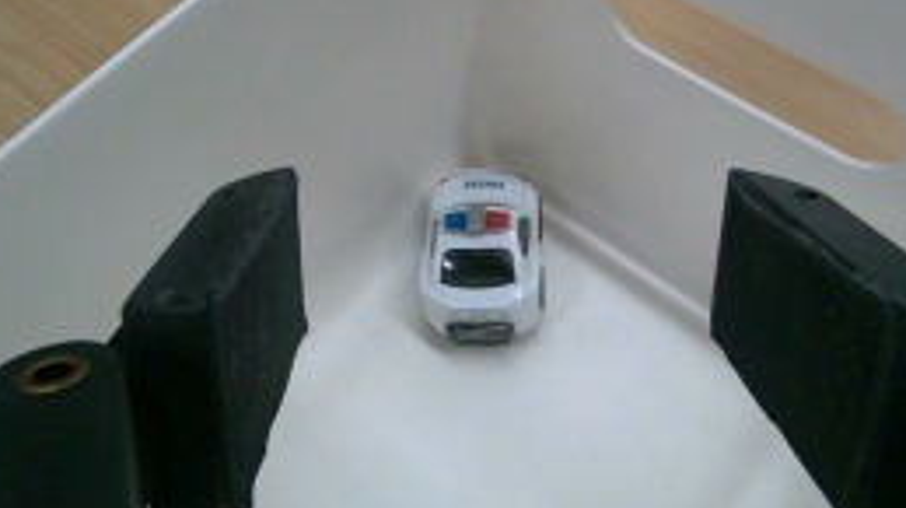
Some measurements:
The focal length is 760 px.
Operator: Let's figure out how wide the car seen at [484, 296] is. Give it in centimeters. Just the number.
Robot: 3.8
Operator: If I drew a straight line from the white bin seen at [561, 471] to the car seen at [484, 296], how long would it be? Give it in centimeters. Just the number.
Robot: 6.1
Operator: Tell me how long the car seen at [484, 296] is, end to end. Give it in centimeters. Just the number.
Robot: 6.0
